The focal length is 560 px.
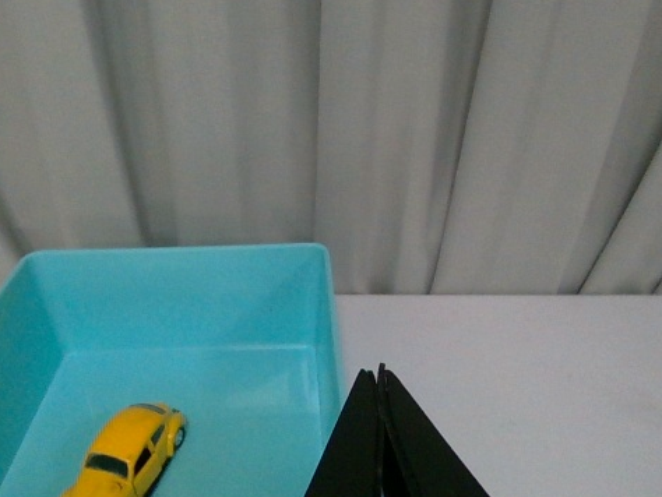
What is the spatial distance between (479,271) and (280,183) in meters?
0.212

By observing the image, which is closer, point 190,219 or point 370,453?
point 370,453

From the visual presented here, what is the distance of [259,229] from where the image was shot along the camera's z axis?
508 mm

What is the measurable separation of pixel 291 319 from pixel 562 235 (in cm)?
25.8

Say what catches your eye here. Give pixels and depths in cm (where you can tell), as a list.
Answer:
- yellow beetle toy [120,471]: 33.5 cm
- turquoise bin [204,305]

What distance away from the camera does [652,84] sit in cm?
44.3

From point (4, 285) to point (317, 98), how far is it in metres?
0.271

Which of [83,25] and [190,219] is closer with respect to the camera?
[83,25]

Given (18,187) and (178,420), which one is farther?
(18,187)

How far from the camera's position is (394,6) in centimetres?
39.4

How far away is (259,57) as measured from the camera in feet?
1.376

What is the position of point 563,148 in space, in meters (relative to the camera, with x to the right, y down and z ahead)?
(0.189, -0.081, 0.458)

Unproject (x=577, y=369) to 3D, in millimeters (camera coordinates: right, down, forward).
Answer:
(211, 104, 481)

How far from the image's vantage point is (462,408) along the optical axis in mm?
439

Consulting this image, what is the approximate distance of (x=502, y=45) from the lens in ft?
1.335

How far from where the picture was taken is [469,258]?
1.741ft

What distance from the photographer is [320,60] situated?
1.350 feet

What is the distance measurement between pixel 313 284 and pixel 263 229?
0.268ft
